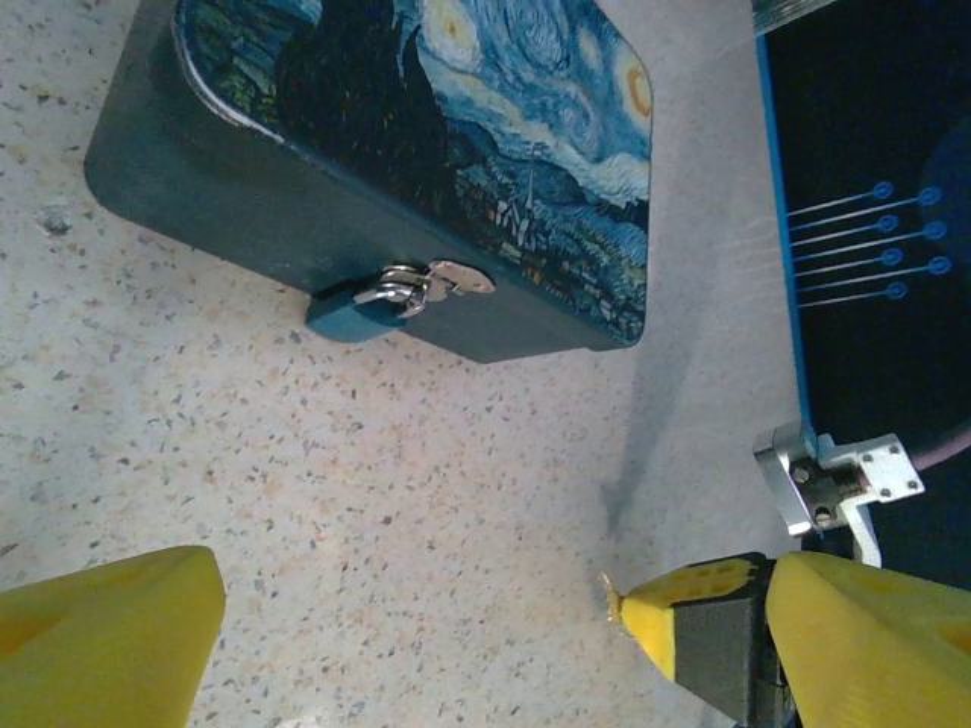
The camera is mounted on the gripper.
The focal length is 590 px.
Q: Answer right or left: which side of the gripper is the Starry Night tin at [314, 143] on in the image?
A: left
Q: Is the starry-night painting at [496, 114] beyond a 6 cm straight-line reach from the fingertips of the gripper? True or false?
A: true
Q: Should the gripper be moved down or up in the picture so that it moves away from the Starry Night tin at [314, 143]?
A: down
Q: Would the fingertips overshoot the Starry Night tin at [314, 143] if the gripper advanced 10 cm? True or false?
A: true
